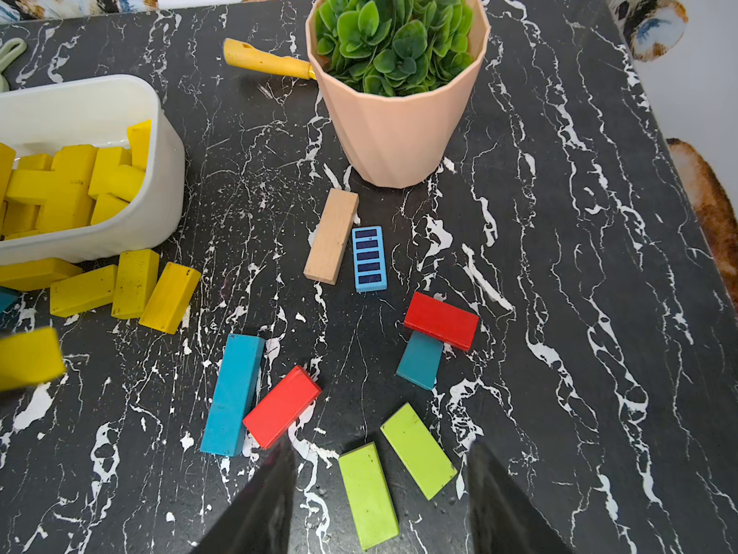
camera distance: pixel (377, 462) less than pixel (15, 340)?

Yes

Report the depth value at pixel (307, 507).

0.248 m

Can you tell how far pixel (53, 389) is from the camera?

0.294 m

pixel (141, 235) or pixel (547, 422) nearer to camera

Pixel (547, 422)

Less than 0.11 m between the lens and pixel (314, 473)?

No

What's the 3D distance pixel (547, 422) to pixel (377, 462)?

0.145 m

